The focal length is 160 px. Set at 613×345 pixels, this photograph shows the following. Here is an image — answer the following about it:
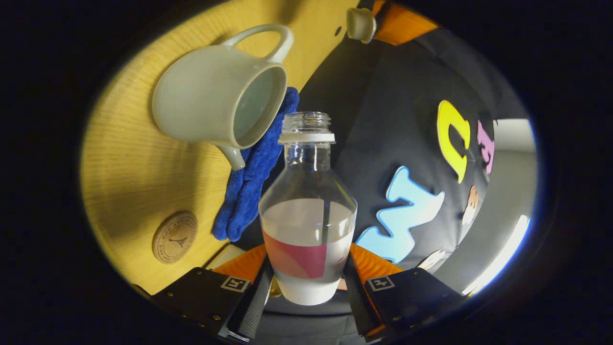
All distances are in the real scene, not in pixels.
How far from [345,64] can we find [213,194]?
0.507m

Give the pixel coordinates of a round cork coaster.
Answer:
[175,237]

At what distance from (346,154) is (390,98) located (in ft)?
0.766

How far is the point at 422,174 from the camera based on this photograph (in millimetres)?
349

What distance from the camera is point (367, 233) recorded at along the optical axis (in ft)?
1.213

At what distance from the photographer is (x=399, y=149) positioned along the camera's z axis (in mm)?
341

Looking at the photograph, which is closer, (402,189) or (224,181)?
(224,181)

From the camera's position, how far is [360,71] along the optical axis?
0.328 m

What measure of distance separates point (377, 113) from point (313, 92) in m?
0.176

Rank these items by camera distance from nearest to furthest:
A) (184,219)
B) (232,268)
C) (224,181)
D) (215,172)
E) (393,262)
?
(232,268), (184,219), (215,172), (224,181), (393,262)

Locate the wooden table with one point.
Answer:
(129,163)

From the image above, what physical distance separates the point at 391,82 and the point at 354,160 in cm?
31.5

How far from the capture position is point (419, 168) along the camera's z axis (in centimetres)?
34.6

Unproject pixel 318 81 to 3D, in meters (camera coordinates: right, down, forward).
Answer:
(0.028, -0.295, 0.343)

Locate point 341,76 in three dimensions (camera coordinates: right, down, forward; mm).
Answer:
(93, -320, 336)

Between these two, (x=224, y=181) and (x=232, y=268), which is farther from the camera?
(x=224, y=181)

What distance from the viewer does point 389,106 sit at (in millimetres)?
330

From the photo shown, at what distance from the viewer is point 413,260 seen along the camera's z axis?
40.9cm

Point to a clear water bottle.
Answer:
(309, 211)

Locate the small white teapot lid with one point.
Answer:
(360, 23)

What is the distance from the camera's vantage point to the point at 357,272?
78 millimetres

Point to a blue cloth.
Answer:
[254,178]
